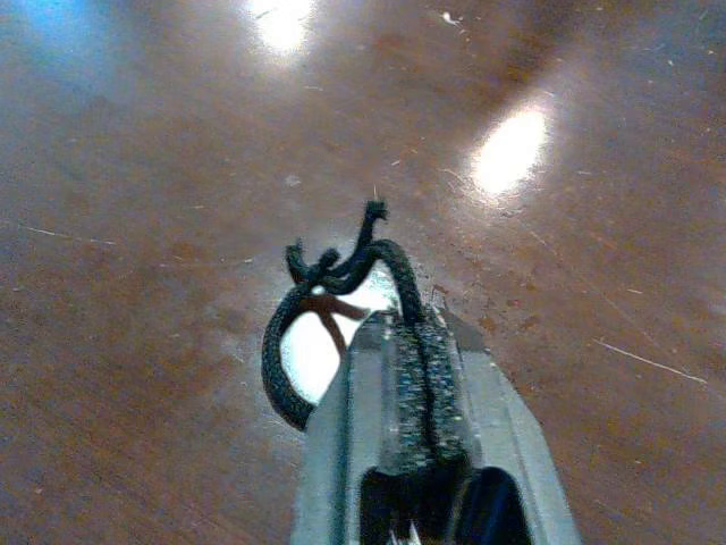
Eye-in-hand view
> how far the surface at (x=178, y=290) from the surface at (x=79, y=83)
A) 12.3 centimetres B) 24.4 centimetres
A)
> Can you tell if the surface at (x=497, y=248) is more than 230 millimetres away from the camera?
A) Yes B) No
B)
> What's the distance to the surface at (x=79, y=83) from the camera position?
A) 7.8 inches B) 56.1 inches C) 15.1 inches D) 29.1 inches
A)
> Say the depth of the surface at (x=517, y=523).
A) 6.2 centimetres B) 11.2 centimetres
A)
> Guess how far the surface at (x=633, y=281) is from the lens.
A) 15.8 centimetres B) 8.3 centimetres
A)
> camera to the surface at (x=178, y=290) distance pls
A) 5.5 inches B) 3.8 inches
A)
